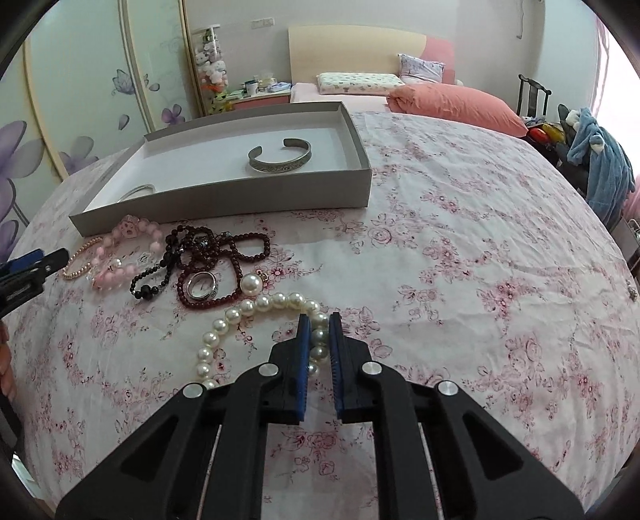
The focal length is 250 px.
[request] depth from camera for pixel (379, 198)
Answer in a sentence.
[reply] Pixel (379, 198) is at a depth of 19.7 cm.
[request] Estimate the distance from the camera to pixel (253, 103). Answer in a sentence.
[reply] Pixel (253, 103) is at a depth of 159.4 cm.
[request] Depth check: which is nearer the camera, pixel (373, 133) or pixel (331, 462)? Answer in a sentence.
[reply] In this photo, of pixel (373, 133) and pixel (331, 462), the one closer to the camera is pixel (331, 462).
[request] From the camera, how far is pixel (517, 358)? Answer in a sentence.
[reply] The camera sees pixel (517, 358) at a depth of 10.3 cm.
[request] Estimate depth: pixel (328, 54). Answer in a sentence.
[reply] The range from the camera to pixel (328, 54) is 150.3 cm.
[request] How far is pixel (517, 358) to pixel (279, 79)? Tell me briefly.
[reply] Straight-line distance, pixel (517, 358) to pixel (279, 79): 231.5 cm.
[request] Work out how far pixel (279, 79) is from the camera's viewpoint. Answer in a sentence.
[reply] The camera depth at pixel (279, 79) is 170.0 cm.
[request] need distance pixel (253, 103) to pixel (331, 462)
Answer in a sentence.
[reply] Between pixel (253, 103) and pixel (331, 462), the distance is 206.0 cm.
